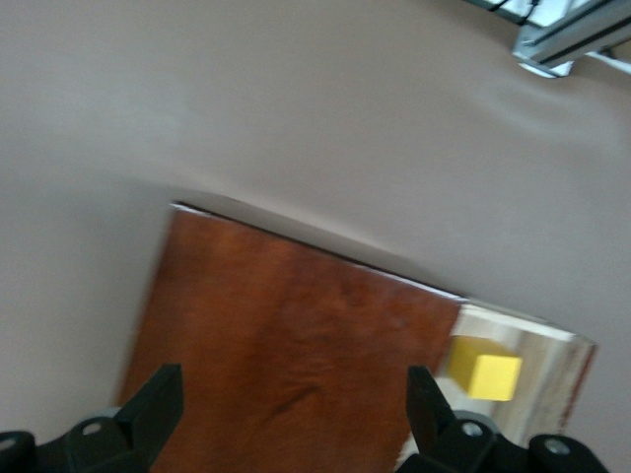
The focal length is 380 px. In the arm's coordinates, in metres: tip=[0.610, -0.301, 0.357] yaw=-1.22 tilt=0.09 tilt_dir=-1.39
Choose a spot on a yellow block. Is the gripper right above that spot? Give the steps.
Yellow block: at (485, 369)
Where the gripper would land: (290, 297)
Error right in the image: about 0.200 m
Error up in the image: about -0.099 m
Image right, in the arm's axes = (cos(yaw), sin(yaw)) = (cos(-1.22), sin(-1.22)) = (0.344, -0.939)
Image up, in the arm's axes = (-sin(yaw), cos(yaw)) = (0.939, 0.344)
Move = error right * image right + error up * image up = 0.200 * (0.344, -0.939) + (-0.099) * (0.939, 0.344) = (-0.024, -0.222) m
Goal = tip + move = (0.610, -0.301) + (-0.024, -0.222) = (0.586, -0.523) m
Distance to move = sqrt((-0.024)^2 + (-0.222)^2) = 0.223 m
Lined up (within 0.02 m)? 0.223 >= 0.02, so no
